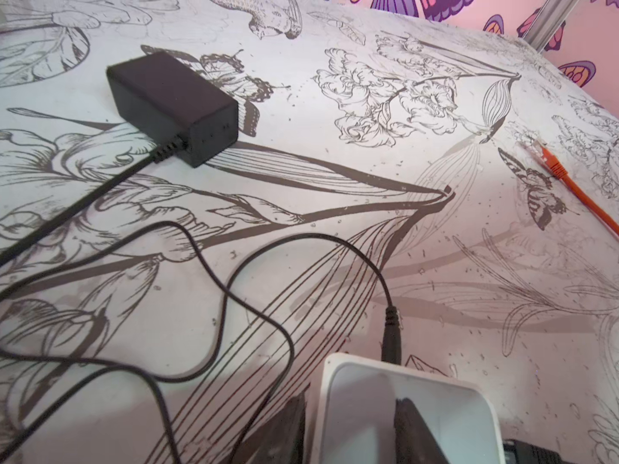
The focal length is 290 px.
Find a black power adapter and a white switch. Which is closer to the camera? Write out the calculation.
Black power adapter: pixel (172, 104), depth ≈ 13.6 cm
White switch: pixel (444, 423), depth ≈ 10.1 cm
Compare the depths: 10.1 < 13.6
Closer to the camera: white switch
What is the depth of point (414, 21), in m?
0.397
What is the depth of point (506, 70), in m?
0.414
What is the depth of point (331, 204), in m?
0.170
